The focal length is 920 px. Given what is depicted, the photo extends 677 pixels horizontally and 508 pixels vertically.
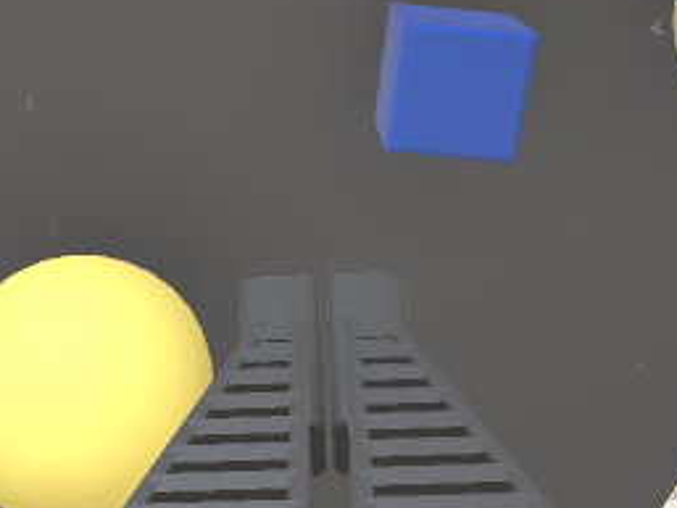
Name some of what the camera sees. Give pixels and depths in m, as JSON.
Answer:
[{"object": "block", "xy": [454, 82], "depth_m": 0.181}, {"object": "ball", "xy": [72, 388], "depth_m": 0.175}]

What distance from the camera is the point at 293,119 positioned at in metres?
0.210

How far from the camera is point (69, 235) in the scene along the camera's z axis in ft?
0.716

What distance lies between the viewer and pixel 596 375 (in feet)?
0.796

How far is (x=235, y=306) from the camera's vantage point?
229 millimetres
